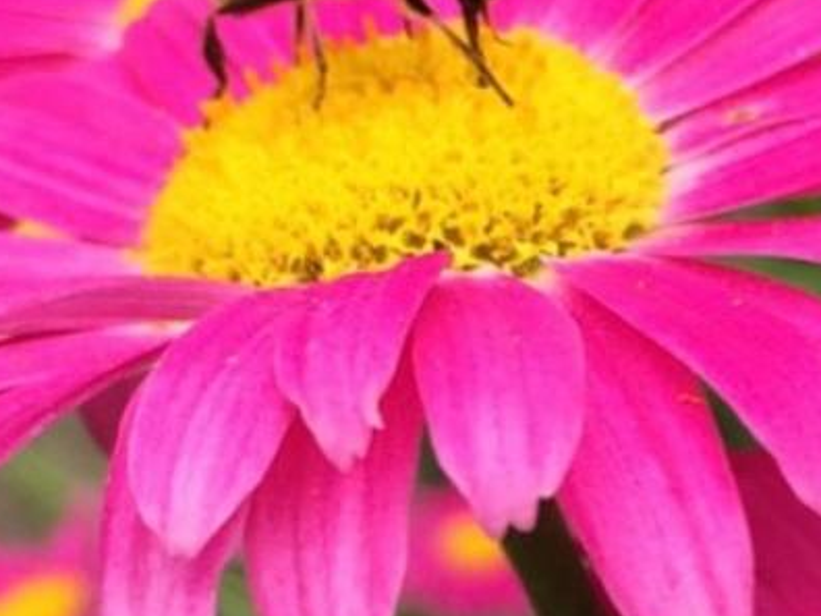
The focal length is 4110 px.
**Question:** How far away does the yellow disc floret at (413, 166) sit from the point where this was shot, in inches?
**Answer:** Around 6.3 in.

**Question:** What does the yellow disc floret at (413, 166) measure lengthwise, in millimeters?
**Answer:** I make the yellow disc floret at (413, 166) about 20 mm.

